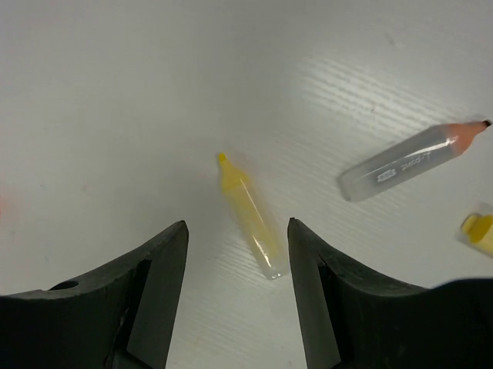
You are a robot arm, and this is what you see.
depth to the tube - 23.0 centimetres
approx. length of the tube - 10.8 centimetres
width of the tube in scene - 2.6 centimetres
